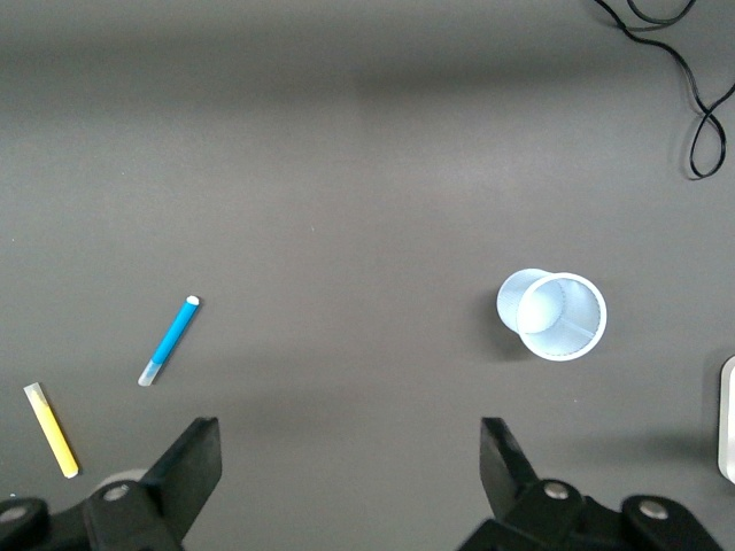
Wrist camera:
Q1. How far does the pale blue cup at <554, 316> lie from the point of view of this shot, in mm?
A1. roughly 528 millimeters

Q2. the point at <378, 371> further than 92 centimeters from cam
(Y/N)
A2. N

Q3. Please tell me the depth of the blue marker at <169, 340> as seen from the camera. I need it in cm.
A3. roughly 55.1 centimeters

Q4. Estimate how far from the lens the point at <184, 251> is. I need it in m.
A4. roughly 0.544 meters

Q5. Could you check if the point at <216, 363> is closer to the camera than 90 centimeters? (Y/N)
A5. Y

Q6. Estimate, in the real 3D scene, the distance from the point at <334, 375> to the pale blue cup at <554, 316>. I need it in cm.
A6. roughly 27.6 centimeters

